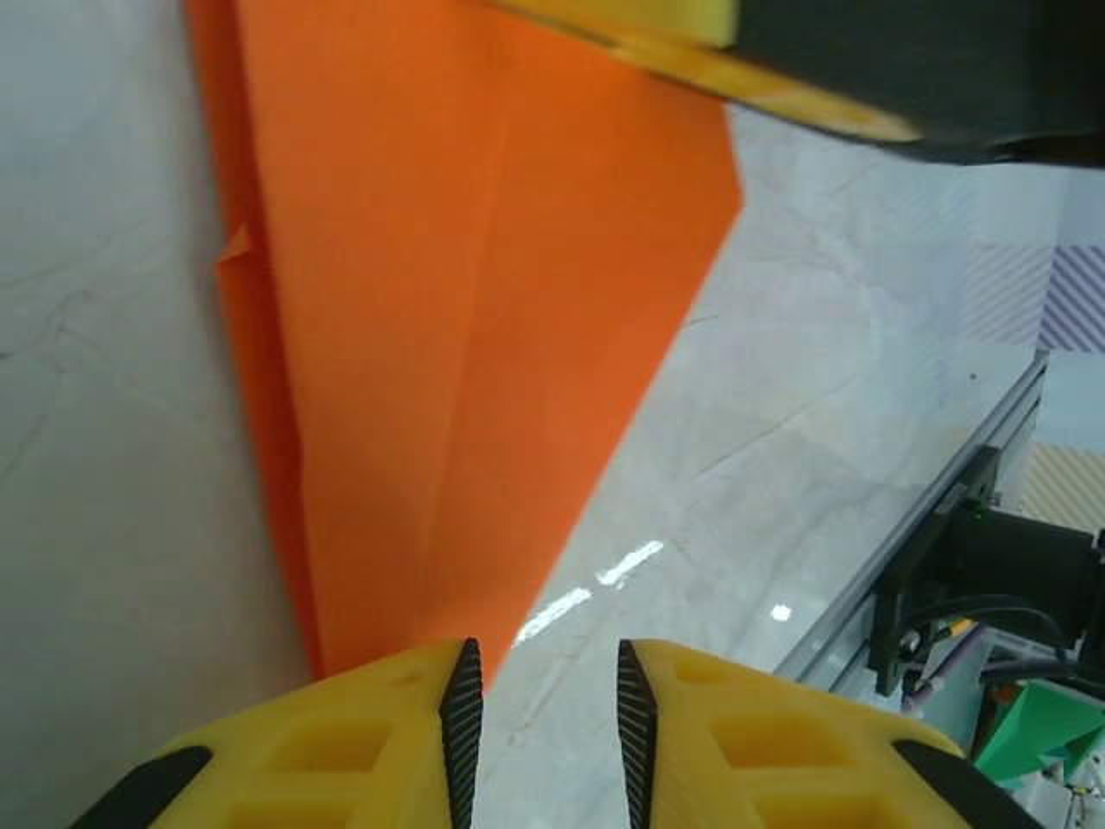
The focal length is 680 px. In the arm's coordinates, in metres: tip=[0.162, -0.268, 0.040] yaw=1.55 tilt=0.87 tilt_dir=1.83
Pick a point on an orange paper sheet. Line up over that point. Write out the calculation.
Orange paper sheet: at (480, 215)
Going straight down, the gripper lands at: (434, 613)
Gap right in the image ≈ 0.011 m
Gap up in the image ≈ 0.061 m
Image right, in the arm's axes = (cos(yaw), sin(yaw)) = (cos(1.55), sin(1.55)) = (0.021, 1.000)
Image up, in the arm's axes = (-sin(yaw), cos(yaw)) = (-1.000, 0.021)
Move = gap right × image right + gap up × image up = 0.011 × (0.021, 1.000) + 0.061 × (-1.000, 0.021) = (-0.061, 0.012) m
New position = tip + move = (0.162, -0.268) + (-0.061, 0.012) = (0.101, -0.256) m
Length of the move = √((-0.061)² + 0.012²) = 0.062 m
Lined up before the move (within 0.02 m)? 0.062 ≥ 0.02, so no
